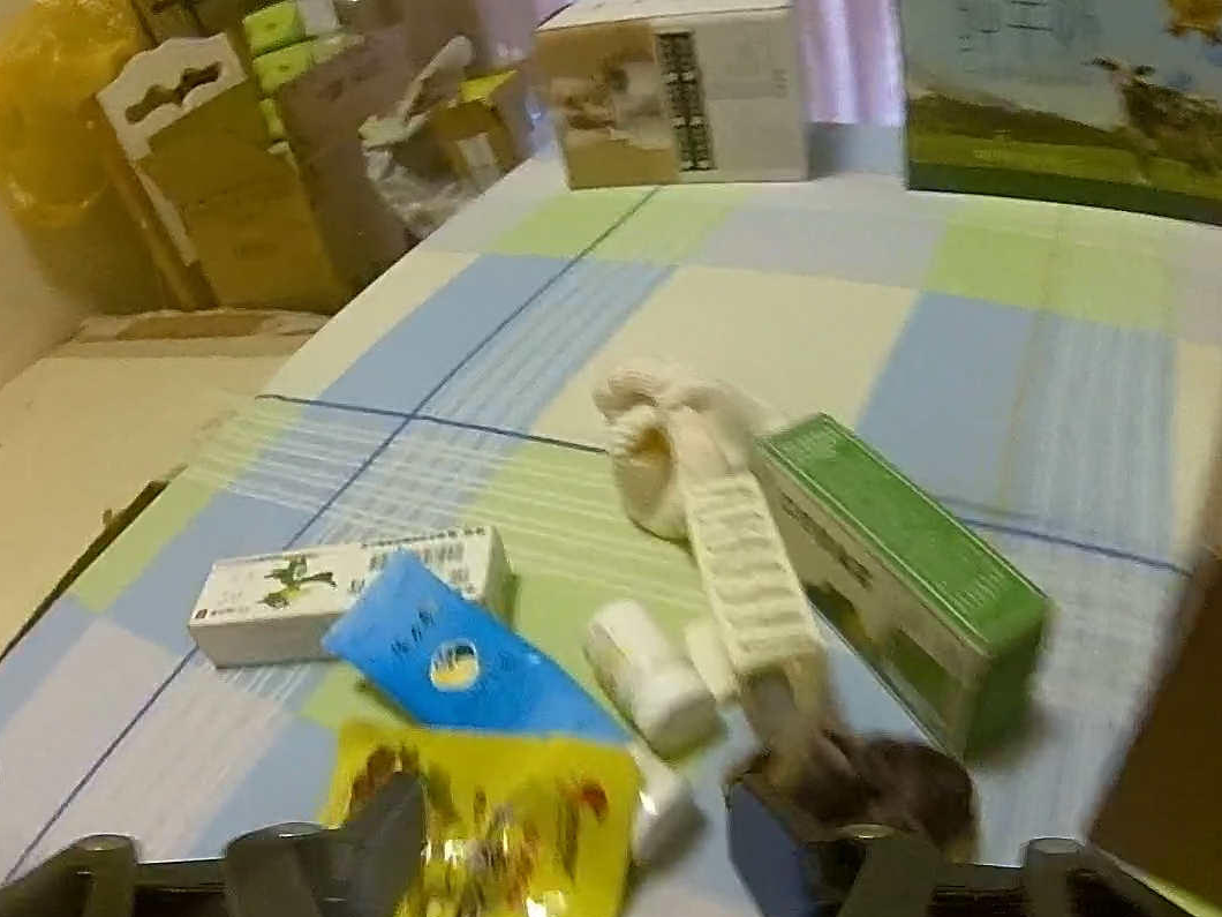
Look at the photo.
Operator: Teleop here, how wide is the small white bottle @ <645, 675> so I can set the jaws? Answer in centimetres. Format: JSON
Robot: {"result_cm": 2.5}
Operator: I'd like the distance from the camera to the small white bottle @ <645, 675>. Answer in centimetres. Format: JSON
Robot: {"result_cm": 26.1}
Operator: What's the distance from my viewpoint to the yellow snack pouch @ <510, 909>? Answer in centimetres. Format: JSON
Robot: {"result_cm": 23.3}
